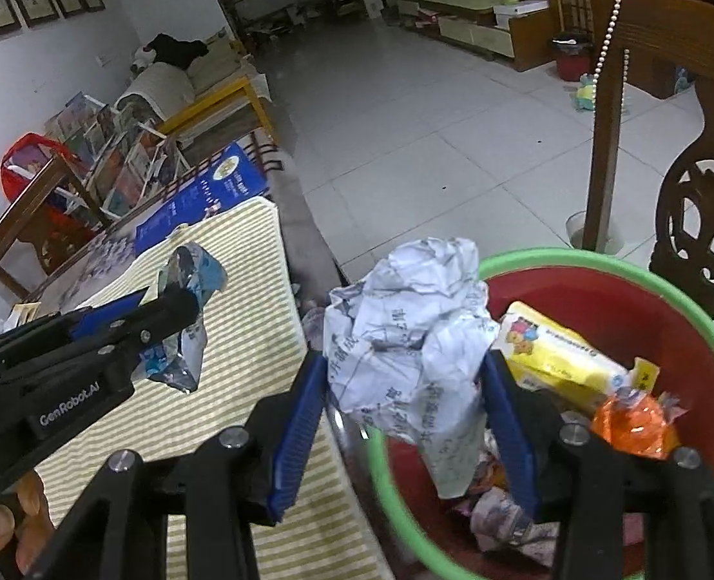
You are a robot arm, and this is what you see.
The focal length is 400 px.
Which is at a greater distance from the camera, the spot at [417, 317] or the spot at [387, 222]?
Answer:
The spot at [387, 222], it's more distant.
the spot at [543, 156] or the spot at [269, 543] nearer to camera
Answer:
The nearer one is the spot at [269, 543].
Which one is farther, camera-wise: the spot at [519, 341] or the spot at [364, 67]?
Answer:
The spot at [364, 67], by depth.
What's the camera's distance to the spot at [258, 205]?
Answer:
Approximately 53.0 centimetres.
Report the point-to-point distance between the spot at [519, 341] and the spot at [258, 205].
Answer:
Approximately 39.1 centimetres.
